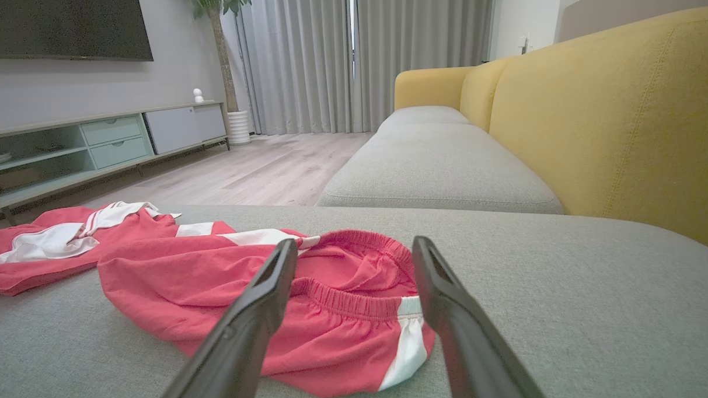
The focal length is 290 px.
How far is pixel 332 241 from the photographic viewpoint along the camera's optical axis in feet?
0.93

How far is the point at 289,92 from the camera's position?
3827 millimetres

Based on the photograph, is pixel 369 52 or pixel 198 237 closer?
pixel 198 237

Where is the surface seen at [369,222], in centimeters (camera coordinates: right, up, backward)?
(2.3, -3.5, -41.8)

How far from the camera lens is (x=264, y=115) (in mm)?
3989

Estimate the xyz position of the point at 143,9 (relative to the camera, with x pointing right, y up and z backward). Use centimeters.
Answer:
(-177.1, 159.6, -244.4)

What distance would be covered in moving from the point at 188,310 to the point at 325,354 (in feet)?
0.41

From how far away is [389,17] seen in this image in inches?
131.18

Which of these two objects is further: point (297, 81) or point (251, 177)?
point (297, 81)

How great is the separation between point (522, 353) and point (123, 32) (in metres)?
3.08

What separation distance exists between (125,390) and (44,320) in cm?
15.8

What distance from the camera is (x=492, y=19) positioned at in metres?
3.02

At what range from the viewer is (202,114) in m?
2.68

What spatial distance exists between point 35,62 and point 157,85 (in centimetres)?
92.2

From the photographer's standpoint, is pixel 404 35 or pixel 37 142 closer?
pixel 37 142

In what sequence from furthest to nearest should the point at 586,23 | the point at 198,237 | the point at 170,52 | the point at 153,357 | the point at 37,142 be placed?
the point at 170,52 → the point at 37,142 → the point at 586,23 → the point at 198,237 → the point at 153,357

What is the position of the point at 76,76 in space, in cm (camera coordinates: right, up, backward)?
(-192.8, 85.8, -196.0)

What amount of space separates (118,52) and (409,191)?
2.66 meters

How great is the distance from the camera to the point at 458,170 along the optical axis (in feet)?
2.34

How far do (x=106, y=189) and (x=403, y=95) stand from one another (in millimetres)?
2515

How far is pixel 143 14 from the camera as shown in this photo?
2453mm

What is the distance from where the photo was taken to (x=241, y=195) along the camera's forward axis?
170.9cm

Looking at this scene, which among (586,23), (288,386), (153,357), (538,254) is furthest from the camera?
(586,23)
